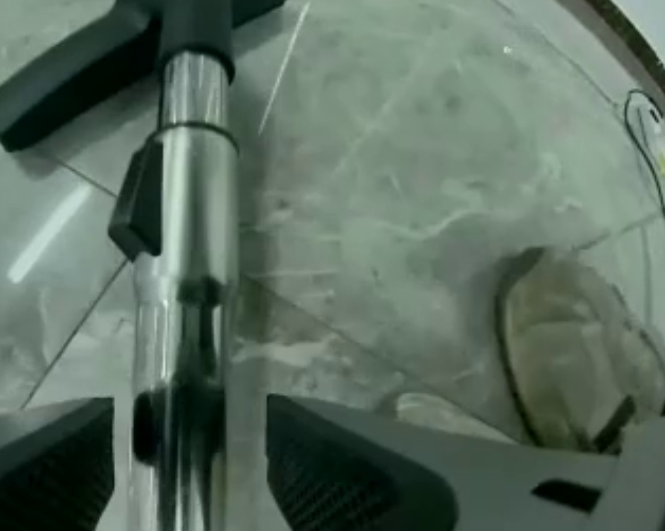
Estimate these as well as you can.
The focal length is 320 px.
Relative to the camera, is the black floor nozzle at [149, 39] farther off than the chrome wand at [195, 174]? yes
I'd like to know how much farther the point at [443, 58] is than the point at [83, 17] from where the camera is. Report lengths in inches. A rough figure will do. Use a full sentence. With the point at [83, 17] set to zero depth, the point at [443, 58] sits at 6 inches.
distance camera the point at [174, 508]
Report lengths in inches. A rough figure will do. Use a full sentence. The point at [174, 508] is at a depth of 4 inches.
Say whether the point at [259, 257] is located less than 4 inches from the camera that shot this. no
Tell me the distance from the viewpoint to the point at [200, 92]. Report lengths in inches. A rough figure will do. Use a full sentence. The point at [200, 92] is at a depth of 5 inches.
Guess how far the point at [375, 72] is from the lens. Report lengths in inches. A rough figure will do. Use a full sentence. Measured from the camera, the point at [375, 72] is 10 inches away.
